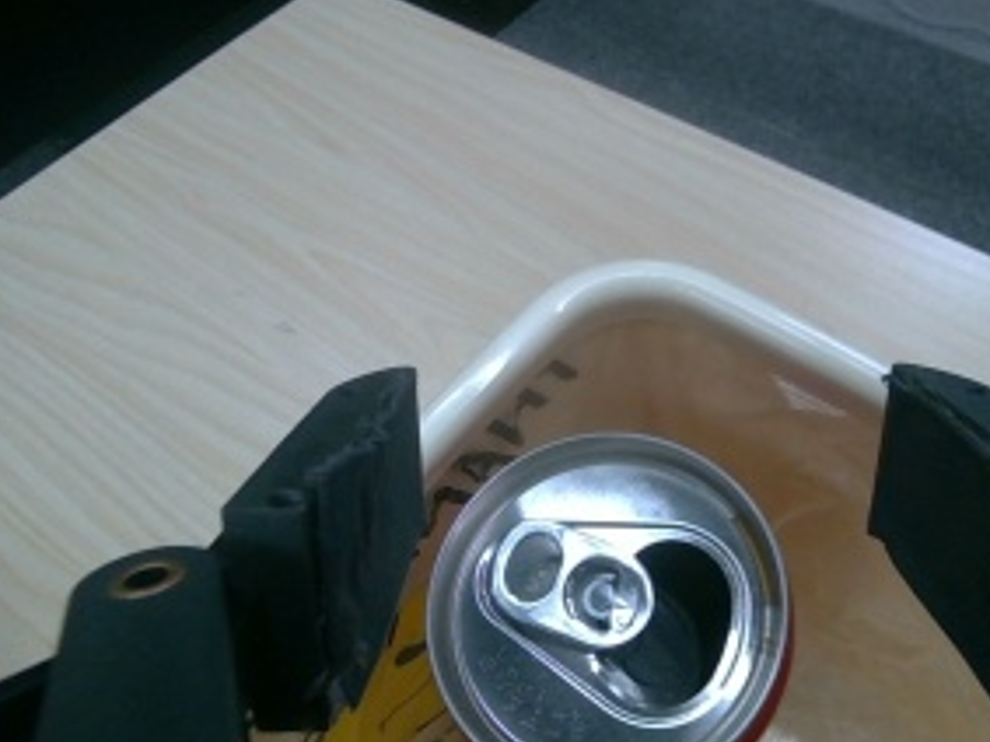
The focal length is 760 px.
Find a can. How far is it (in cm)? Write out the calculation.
Pixel: (610, 610)
Endpoints: (428, 607), (788, 607)
Size in pixels = 788 - 428 = 360 px
Physical size ≈ 4.4 cm
Depth = focal length × physical size / size in pixels = 760 × 4.4 / 360 = 9.3 cm
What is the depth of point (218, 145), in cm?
40.0
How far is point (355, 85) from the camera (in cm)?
41.9
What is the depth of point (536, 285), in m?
0.338
